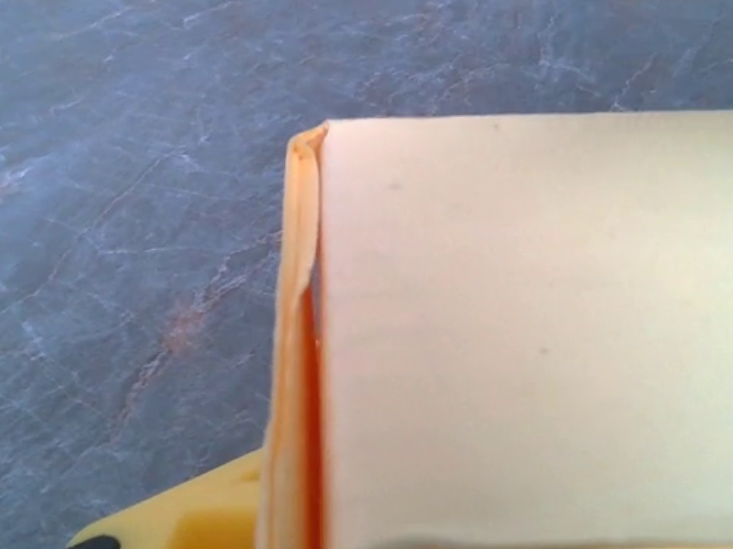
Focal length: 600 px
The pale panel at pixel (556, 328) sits 2.0 inches from the camera.
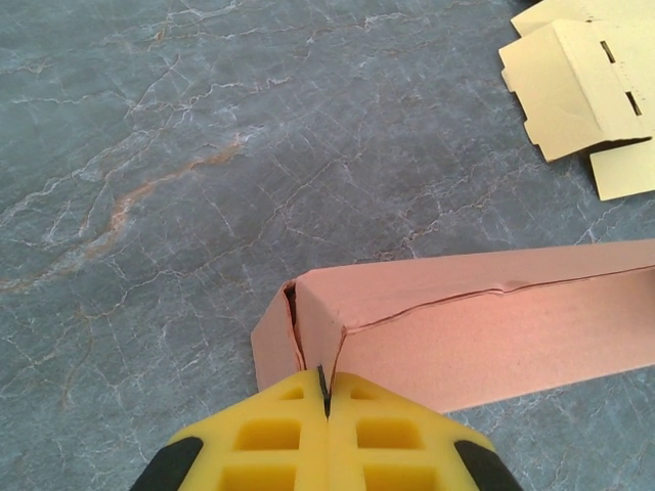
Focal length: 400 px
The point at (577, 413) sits 9.0 inches from the camera.
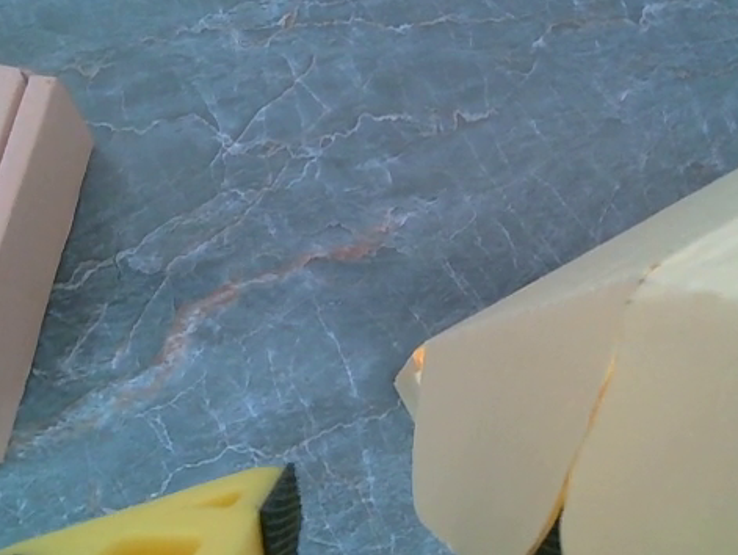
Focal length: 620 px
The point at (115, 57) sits 8.4 inches from the camera.
